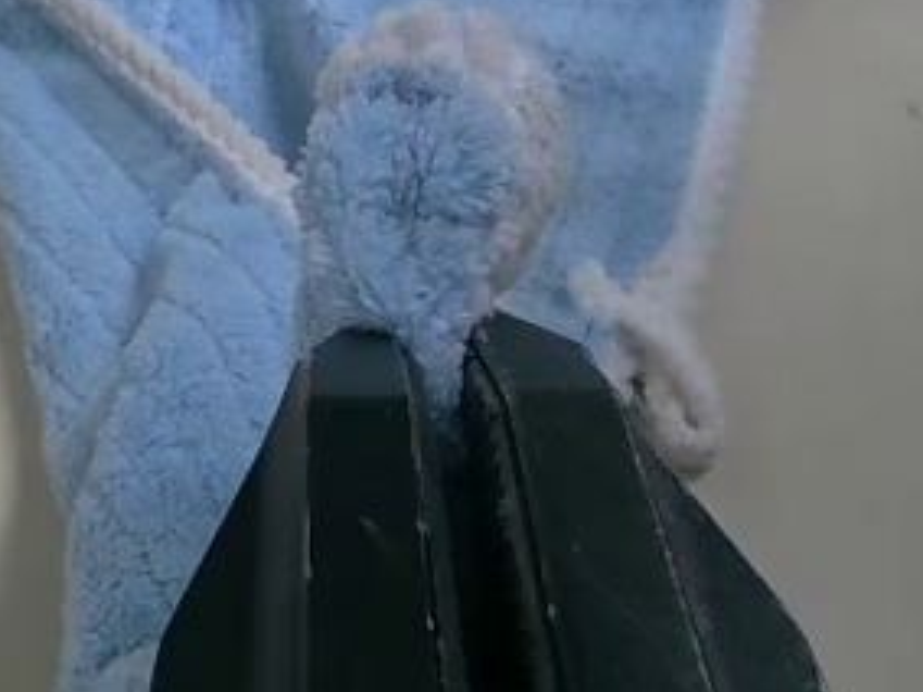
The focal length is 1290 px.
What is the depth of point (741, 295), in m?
0.22
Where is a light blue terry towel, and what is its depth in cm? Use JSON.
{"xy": [383, 40], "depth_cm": 9.8}
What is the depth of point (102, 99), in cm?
27.0
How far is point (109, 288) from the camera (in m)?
0.23
